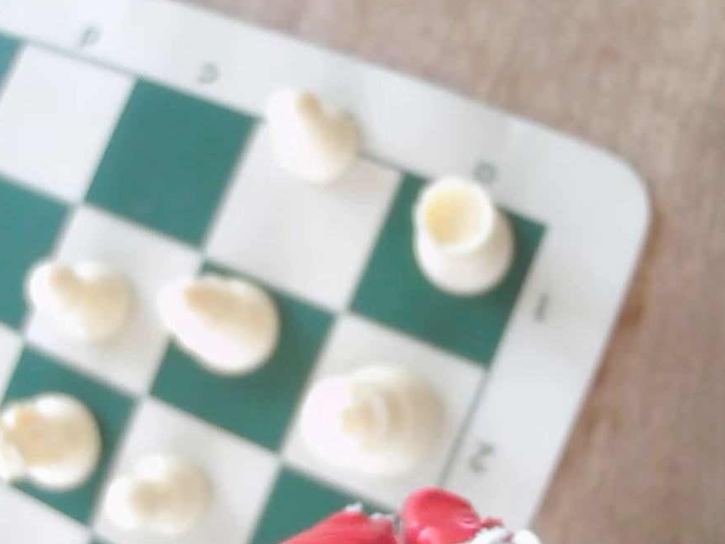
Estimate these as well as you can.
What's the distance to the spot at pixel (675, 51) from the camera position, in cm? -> About 23.6 centimetres from the camera.
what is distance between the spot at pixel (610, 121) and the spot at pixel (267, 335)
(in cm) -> Somewhere around 9.5 centimetres.
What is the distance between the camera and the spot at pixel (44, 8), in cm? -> Depth: 25.9 centimetres.
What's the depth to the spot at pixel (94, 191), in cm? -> That's 25.0 centimetres.
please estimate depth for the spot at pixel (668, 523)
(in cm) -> It's about 22.3 centimetres away.
